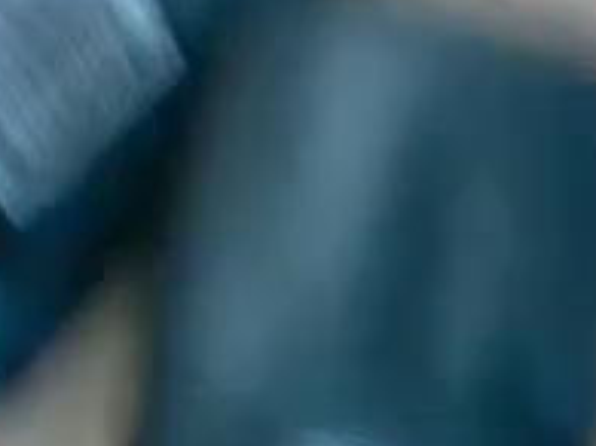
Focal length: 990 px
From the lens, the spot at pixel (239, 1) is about 11.4cm away.
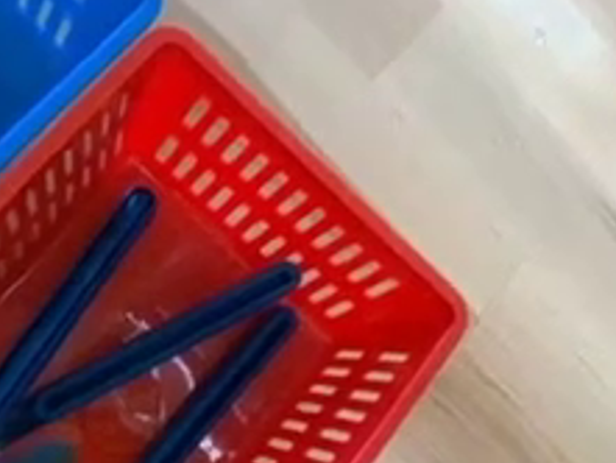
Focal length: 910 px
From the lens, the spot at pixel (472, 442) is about 30.5cm away.
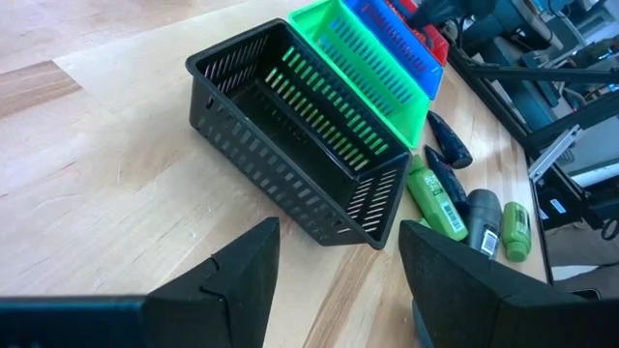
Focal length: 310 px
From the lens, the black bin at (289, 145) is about 27.1cm away.
